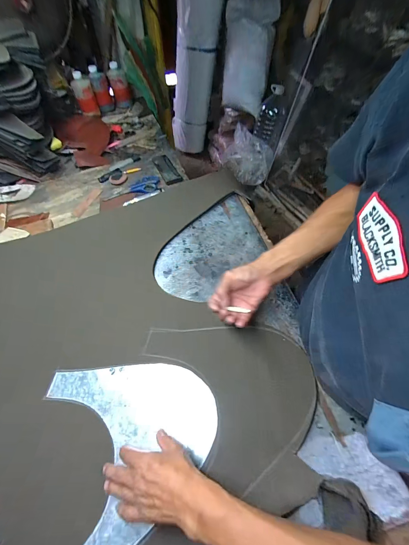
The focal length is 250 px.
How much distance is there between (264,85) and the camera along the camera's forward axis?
1793mm

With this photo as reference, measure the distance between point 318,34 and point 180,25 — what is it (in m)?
0.814

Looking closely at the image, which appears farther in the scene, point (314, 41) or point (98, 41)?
point (98, 41)

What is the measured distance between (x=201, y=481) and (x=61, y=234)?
661mm

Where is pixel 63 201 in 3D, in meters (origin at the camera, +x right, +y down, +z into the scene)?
(-0.443, -0.223, 0.778)

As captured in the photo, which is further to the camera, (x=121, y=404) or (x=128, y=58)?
(x=128, y=58)

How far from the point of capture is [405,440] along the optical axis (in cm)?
21.6

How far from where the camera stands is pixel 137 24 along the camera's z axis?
990 mm

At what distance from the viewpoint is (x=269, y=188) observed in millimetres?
1830

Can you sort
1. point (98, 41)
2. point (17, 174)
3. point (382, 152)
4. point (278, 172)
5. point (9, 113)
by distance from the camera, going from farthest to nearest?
point (278, 172) → point (98, 41) → point (17, 174) → point (9, 113) → point (382, 152)

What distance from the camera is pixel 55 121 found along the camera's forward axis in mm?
955

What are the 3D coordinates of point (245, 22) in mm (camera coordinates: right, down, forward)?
(234, -1446, 1431)

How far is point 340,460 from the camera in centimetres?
39.1

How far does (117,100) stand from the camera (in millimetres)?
1040

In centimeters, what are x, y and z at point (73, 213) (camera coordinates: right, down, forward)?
(-39.9, -18.0, 75.3)

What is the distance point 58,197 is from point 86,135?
0.303 metres

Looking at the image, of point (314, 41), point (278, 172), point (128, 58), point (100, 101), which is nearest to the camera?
point (128, 58)

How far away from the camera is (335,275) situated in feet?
1.101

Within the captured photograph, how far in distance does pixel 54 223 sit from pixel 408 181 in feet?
2.652

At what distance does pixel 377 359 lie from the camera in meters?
0.263

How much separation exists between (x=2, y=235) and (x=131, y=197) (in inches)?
14.13

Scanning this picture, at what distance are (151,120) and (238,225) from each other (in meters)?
0.716

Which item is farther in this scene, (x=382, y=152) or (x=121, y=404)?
(x=121, y=404)
